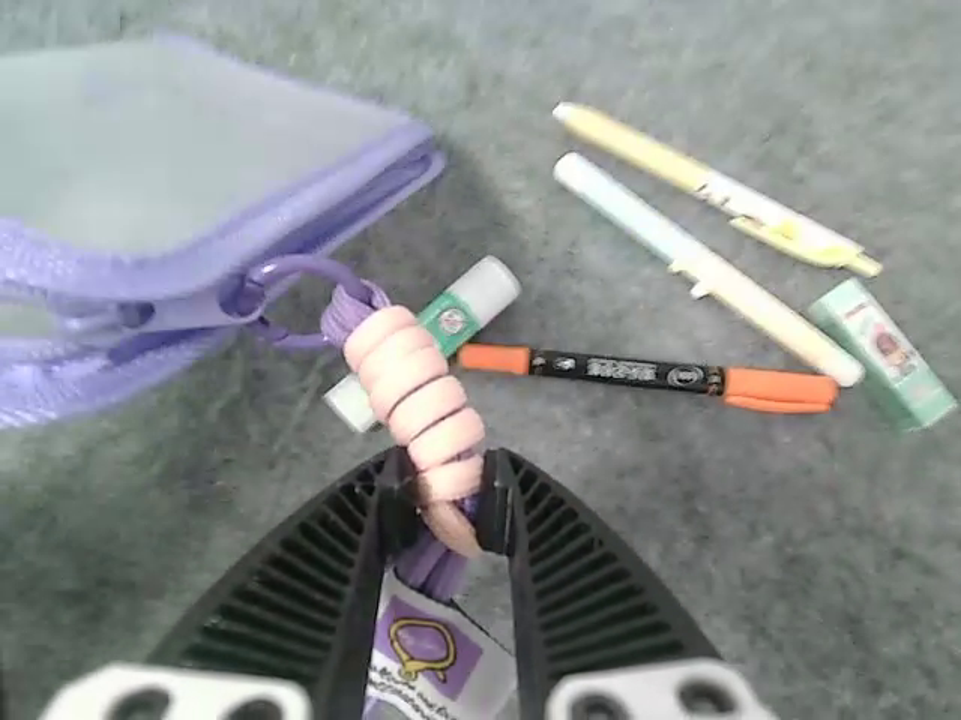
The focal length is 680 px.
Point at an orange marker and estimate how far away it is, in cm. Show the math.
Pixel: (766, 390)
Endpoints: (460, 362), (836, 397)
Size in pixels = sqrt((836 - 460)^2 + (397 - 362)^2) = 378 px
Actual size ≈ 14.0 cm
Depth = focal length * actual size / size in pixels = 680 * 14.0 / 378 = 25.2 cm
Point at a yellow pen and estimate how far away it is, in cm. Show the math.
Pixel: (762, 218)
Endpoints: (555, 112), (874, 275)
Size in pixels = sqrt((874 - 555)^2 + (275 - 112)^2) = 358 px
Actual size ≈ 14.8 cm
Depth = focal length * actual size / size in pixels = 680 * 14.8 / 358 = 28.1 cm
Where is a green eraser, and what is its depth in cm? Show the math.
Pixel: (903, 383)
Endpoints: (829, 291), (932, 424)
Size in pixels = sqrt((932 - 829)^2 + (424 - 291)^2) = 168 px
Actual size ≈ 6.0 cm
Depth = focal length * actual size / size in pixels = 680 * 6.0 / 168 = 24.3 cm
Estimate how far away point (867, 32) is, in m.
0.311
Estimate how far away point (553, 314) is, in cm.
26.8
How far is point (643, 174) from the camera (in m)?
0.286
